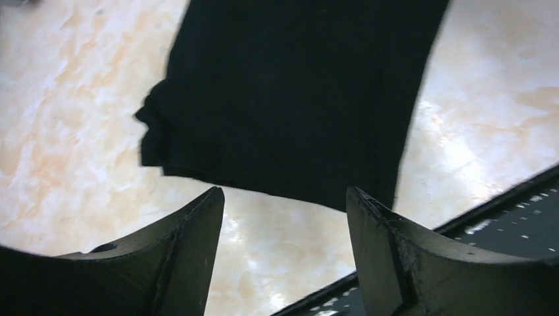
<question>How far is it, along the gripper's heading, from the fingertips to the black underwear at 291,99 in m?</question>
<answer>around 0.088 m</answer>
<question>How far to the left or right of where the gripper is pointing is the black underwear at 291,99 in m?</question>
<answer>right by 0.005 m</answer>
